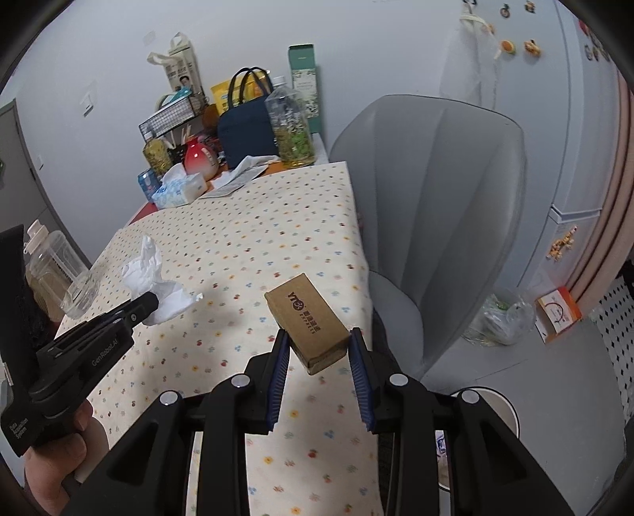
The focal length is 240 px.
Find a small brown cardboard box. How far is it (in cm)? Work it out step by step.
Position in the image: (320, 337)
Edges: (289, 334), (331, 309)
Size in the image = √((331 - 289)² + (334 - 309)²) = 49 px
True size ≈ 2.4 cm
Depth = focal length · true size / size in the image = 240 · 2.4 / 49 = 11.8 cm
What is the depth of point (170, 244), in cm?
42.0
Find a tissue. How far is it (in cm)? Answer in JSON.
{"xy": [142, 273], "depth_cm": 17.9}
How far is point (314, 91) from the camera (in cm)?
68.6
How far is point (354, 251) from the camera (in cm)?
31.4
